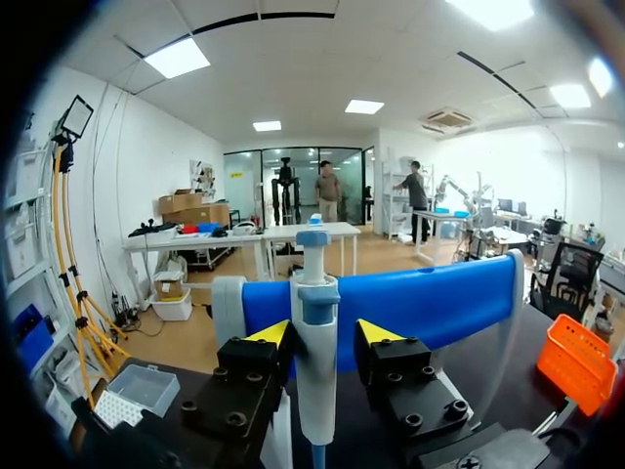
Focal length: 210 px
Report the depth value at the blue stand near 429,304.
Somewhere near 0.13 m.
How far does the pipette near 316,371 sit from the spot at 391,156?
Approximately 4.89 m.
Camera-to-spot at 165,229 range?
Maybe 1.54 m.
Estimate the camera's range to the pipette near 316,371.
I'd estimate 0.09 m.
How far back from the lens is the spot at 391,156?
Approximately 4.25 m.
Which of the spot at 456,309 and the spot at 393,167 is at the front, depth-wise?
The spot at 456,309 is closer.
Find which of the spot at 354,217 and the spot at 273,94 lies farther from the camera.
That would be the spot at 354,217.
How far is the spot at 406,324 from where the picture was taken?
Looks like 0.13 m.
